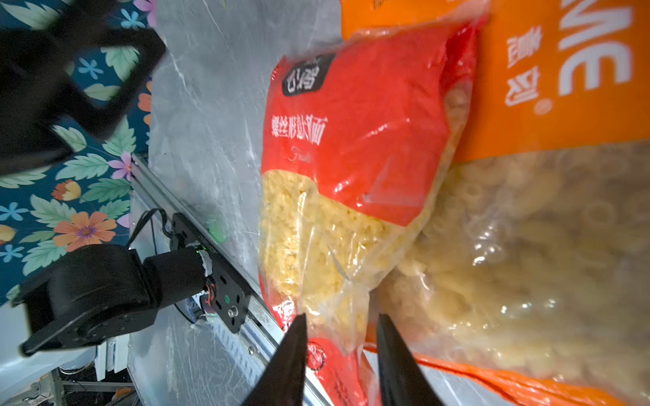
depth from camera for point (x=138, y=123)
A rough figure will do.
458 mm.

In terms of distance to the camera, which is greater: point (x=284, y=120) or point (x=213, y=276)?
Point (x=213, y=276).

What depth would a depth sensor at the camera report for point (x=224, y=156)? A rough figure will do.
288 mm.

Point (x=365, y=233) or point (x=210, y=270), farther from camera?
Point (x=210, y=270).

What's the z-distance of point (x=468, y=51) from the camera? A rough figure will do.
90 mm.

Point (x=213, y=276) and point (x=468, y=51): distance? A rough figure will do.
349 mm.

